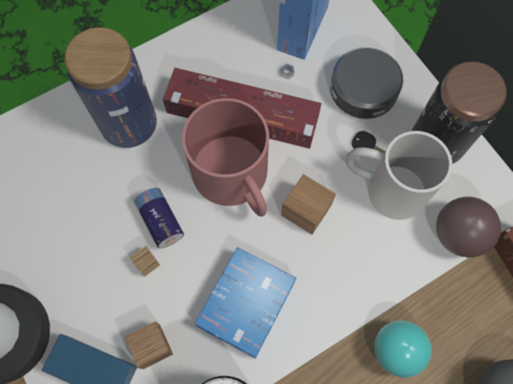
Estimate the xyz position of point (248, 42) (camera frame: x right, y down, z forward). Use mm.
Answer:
(-10, -193, 745)

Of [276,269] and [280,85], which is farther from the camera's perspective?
[280,85]

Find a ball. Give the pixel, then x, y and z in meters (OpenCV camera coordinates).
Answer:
[402, 349], at (0.143, 0.154, 0.563)

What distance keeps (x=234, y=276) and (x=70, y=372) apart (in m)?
0.19

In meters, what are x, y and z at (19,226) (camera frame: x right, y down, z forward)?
(-0.272, 0.039, 0.662)

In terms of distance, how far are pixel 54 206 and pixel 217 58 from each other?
0.890ft

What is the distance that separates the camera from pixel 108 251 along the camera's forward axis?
25.64 inches

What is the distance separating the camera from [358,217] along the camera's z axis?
2.182ft

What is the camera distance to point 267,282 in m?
0.61

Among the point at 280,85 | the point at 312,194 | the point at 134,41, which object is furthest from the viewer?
the point at 134,41

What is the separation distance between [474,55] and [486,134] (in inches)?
7.35

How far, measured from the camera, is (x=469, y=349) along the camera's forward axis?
617 mm

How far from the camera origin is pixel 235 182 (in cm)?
60.0

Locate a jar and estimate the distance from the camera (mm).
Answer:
[111, 86], 567 mm

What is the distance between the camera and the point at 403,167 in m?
0.68

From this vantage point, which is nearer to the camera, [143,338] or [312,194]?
[143,338]

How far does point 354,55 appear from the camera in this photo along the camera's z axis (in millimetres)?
697

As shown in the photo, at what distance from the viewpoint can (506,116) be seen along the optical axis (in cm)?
110.1

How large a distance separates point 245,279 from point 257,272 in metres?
0.01
